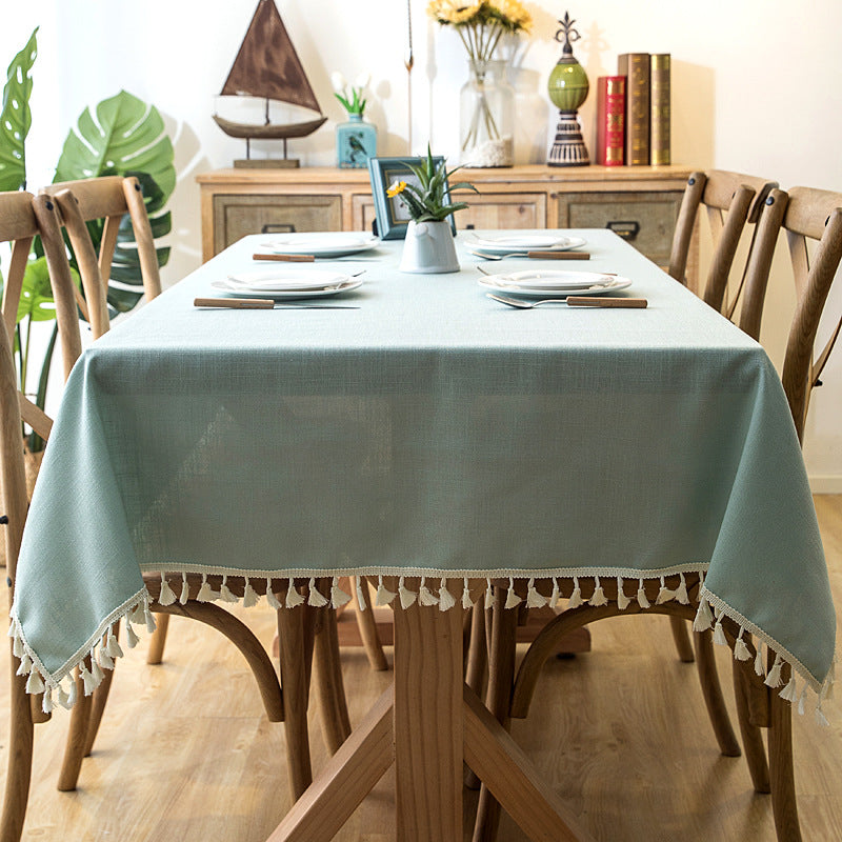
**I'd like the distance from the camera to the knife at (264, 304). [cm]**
Approx. 216.8 cm

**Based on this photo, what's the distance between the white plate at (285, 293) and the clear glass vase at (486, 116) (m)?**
Approx. 1.774 m

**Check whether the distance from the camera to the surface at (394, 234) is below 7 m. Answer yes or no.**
Yes

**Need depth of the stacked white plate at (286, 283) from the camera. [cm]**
Approx. 224.0 cm

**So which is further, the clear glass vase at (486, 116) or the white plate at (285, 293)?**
The clear glass vase

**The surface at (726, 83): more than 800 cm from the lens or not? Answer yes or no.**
No

